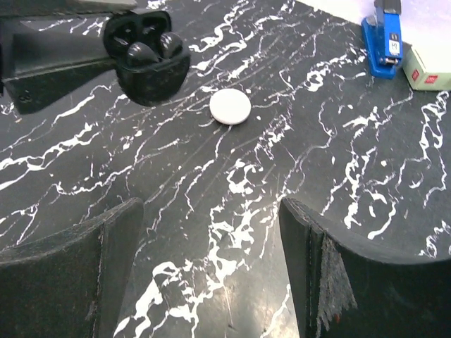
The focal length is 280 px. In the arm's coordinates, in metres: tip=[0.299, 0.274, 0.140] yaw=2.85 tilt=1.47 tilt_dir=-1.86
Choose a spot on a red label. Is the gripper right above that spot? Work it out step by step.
Red label: at (431, 79)
Going straight down, the gripper lands at: (213, 264)
Error right in the image ≈ 0.290 m
Error up in the image ≈ 0.234 m
Image right, in the arm's axes = (cos(yaw), sin(yaw)) = (cos(2.85), sin(2.85)) = (-0.958, 0.287)
Image up, in the arm's axes = (-sin(yaw), cos(yaw)) = (-0.287, -0.958)
Move = error right · image right + error up · image up = 0.290 · (-0.958, 0.287) + 0.234 · (-0.287, -0.958) = (-0.345, -0.141) m
Goal = tip + move = (0.299, 0.274) + (-0.345, -0.141) = (-0.046, 0.133) m
Distance to move = √((-0.345)² + (-0.141)²) = 0.373 m
Lined up (within 0.02 m)? 0.373 ≥ 0.02, so no
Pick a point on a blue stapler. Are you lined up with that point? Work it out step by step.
Blue stapler: at (381, 27)
Going straight down, the gripper lands at: (213, 264)
Error right in the image ≈ 0.243 m
Error up in the image ≈ 0.327 m
Image right, in the arm's axes = (cos(yaw), sin(yaw)) = (cos(2.85), sin(2.85)) = (-0.958, 0.287)
Image up, in the arm's axes = (-sin(yaw), cos(yaw)) = (-0.287, -0.958)
Move = error right · image right + error up · image up = 0.243 · (-0.958, 0.287) + 0.327 · (-0.287, -0.958) = (-0.327, -0.244) m
Goal = tip + move = (0.299, 0.274) + (-0.327, -0.244) = (-0.028, 0.030) m
Distance to move = √((-0.327)² + (-0.244)²) = 0.408 m
Lined up (within 0.02 m)? 0.408 ≥ 0.02, so no
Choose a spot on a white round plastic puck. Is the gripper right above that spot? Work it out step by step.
White round plastic puck: at (229, 103)
Going straight down, the gripper lands at: (213, 264)
Error right in the image ≈ 0.018 m
Error up in the image ≈ 0.183 m
Image right, in the arm's axes = (cos(yaw), sin(yaw)) = (cos(2.85), sin(2.85)) = (-0.958, 0.287)
Image up, in the arm's axes = (-sin(yaw), cos(yaw)) = (-0.287, -0.958)
Move = error right · image right + error up · image up = 0.018 · (-0.958, 0.287) + 0.183 · (-0.287, -0.958) = (-0.070, -0.170) m
Goal = tip + move = (0.299, 0.274) + (-0.070, -0.170) = (0.229, 0.104) m
Distance to move = √((-0.070)² + (-0.170)²) = 0.184 m
Lined up (within 0.02 m)? 0.184 ≥ 0.02, so no
